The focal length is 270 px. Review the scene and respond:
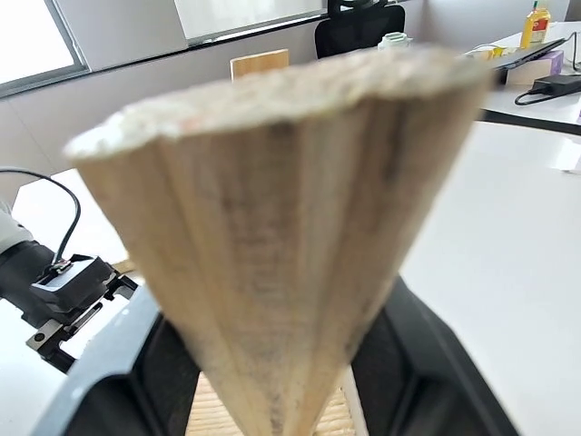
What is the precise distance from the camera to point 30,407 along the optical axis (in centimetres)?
25.5

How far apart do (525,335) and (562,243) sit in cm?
14.1

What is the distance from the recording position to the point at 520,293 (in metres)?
0.261

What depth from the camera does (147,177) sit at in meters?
0.045

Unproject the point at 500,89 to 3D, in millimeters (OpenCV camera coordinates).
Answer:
(557, -368, 700)

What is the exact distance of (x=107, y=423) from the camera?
53 mm

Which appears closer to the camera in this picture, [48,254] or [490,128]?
[48,254]

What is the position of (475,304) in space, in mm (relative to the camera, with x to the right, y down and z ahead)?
(182, 67, 261)

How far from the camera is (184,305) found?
61mm

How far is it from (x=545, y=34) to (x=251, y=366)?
132.4 centimetres

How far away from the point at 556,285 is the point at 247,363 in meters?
0.331

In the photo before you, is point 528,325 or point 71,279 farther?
point 528,325

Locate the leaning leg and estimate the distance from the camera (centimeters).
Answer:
(273,228), 4.8 centimeters

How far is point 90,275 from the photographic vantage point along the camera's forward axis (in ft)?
0.636

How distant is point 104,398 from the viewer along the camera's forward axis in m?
0.052

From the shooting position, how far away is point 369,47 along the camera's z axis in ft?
4.946

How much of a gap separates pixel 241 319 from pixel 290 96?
45 millimetres

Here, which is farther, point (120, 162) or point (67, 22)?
point (67, 22)
